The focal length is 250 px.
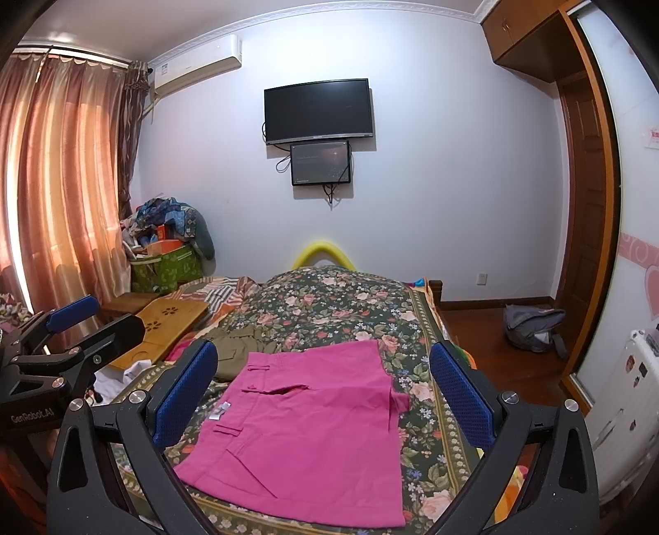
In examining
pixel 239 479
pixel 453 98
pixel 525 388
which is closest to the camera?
pixel 239 479

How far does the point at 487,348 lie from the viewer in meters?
1.326

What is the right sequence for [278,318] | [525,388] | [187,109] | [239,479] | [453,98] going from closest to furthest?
[239,479], [278,318], [525,388], [453,98], [187,109]

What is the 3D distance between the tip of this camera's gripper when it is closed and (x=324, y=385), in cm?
36.3

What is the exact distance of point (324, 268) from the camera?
1125 millimetres

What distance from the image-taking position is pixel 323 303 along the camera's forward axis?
0.875 meters

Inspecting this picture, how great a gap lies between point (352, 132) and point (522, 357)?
181.7cm

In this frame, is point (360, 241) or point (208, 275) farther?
point (208, 275)

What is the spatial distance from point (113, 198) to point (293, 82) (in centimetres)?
170.4

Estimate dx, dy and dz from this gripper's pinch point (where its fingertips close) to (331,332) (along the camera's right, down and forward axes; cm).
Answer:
(2.2, 11.9, 52.2)

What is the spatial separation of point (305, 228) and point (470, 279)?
4.393 ft

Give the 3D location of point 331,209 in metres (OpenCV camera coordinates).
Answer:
(0.063, -0.445, 1.750)

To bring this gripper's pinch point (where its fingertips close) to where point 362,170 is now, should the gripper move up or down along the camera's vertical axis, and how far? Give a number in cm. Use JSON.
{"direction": "up", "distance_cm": 74.1}

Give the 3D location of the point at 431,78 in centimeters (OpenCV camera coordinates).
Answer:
(78.7, -140.7, 131.4)

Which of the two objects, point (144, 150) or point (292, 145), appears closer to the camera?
point (292, 145)

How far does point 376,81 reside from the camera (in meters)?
1.391

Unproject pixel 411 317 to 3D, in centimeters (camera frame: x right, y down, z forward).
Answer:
(26.3, 13.2, 71.2)

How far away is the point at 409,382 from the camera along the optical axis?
1.643 feet

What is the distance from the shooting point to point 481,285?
5.793ft

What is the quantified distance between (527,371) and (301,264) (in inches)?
67.31

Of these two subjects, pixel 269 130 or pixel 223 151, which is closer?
pixel 269 130

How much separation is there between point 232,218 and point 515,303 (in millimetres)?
2476

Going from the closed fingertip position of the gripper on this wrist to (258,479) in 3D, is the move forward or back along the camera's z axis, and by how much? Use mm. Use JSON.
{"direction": "forward", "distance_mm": 102}

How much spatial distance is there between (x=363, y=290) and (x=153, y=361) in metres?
0.780

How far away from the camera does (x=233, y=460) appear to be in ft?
0.860

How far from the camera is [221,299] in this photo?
122.0cm

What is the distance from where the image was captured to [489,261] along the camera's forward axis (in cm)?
169.3
